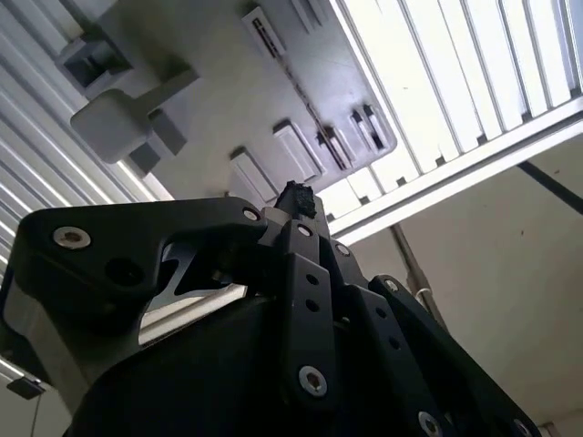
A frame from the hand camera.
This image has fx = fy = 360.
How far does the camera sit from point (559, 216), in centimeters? around 127.4cm
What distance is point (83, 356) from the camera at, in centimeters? around 6.4cm
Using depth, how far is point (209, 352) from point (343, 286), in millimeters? around 46mm
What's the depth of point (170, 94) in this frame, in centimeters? around 23.3cm
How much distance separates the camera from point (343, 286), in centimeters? around 10.2cm
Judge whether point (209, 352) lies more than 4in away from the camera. no
